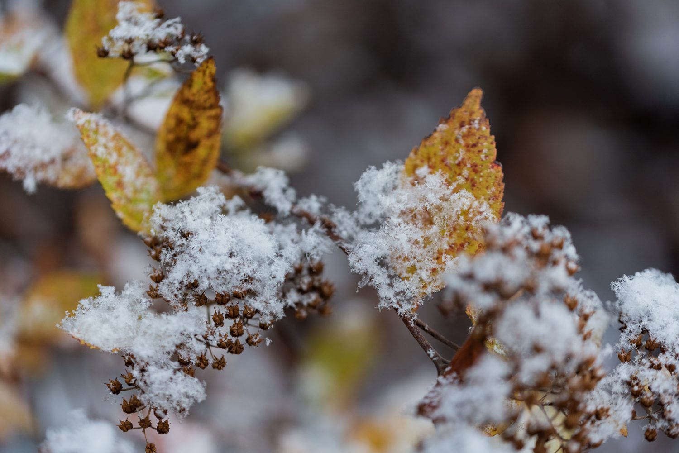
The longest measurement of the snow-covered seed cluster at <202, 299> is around 5.0 cm.
